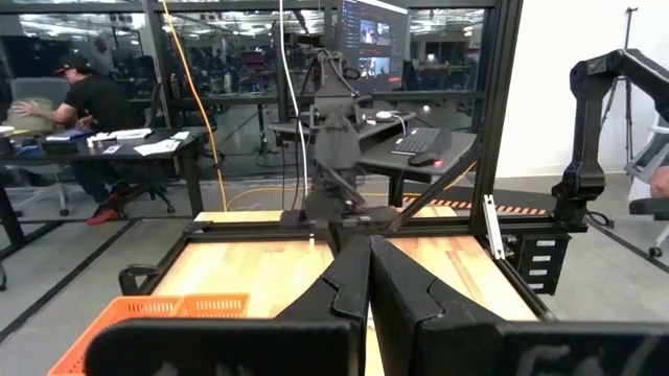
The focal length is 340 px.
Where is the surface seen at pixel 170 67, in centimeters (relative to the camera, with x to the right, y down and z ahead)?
(-151.1, -113.1, 305.0)

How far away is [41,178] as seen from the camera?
3.342 m

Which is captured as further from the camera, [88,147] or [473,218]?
[88,147]

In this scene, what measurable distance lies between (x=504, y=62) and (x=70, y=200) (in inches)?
149.90

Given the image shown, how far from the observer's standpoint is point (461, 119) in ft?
11.524

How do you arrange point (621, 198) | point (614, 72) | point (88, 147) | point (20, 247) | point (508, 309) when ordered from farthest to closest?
point (621, 198) → point (20, 247) → point (88, 147) → point (614, 72) → point (508, 309)

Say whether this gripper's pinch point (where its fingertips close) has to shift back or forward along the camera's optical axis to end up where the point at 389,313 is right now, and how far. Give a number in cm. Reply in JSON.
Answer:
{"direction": "back", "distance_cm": 3.2}

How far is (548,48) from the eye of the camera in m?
2.860

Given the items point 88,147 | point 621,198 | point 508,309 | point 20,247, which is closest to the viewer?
point 508,309

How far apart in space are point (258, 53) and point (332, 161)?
10.231 ft

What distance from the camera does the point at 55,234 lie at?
2.661 m

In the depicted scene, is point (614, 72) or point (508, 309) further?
point (614, 72)

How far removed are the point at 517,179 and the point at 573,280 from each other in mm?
1562

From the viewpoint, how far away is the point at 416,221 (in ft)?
2.900

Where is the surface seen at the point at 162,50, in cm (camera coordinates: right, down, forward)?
(-153.8, -124.3, 295.1)

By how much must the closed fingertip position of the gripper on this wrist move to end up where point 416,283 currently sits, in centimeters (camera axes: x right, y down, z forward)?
(0.7, 0.0, -3.8)

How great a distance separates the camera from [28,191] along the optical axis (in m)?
3.368

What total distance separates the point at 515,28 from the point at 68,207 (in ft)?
12.003

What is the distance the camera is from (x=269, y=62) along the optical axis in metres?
3.245

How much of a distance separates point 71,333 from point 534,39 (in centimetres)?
380.7

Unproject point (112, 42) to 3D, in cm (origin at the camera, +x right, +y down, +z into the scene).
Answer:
(-205.8, -136.9, 306.2)

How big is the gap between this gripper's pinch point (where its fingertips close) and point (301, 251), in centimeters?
70.9

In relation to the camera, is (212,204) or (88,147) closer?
(88,147)

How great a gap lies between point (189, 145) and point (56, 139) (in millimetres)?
757

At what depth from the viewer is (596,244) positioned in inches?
89.02

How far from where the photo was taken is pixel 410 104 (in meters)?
3.493

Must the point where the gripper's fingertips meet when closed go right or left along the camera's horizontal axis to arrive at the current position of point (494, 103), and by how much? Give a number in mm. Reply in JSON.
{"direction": "right", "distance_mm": 321}
